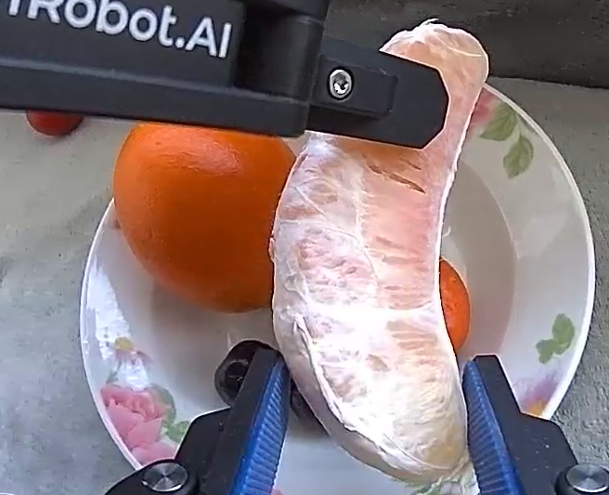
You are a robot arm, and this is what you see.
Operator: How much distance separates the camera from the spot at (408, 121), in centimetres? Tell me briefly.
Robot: Roughly 11.5 cm.
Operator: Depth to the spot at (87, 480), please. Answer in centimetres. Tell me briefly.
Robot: Roughly 20.5 cm from the viewpoint.
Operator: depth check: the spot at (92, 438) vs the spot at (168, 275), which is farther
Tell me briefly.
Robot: The spot at (92, 438) is deeper.
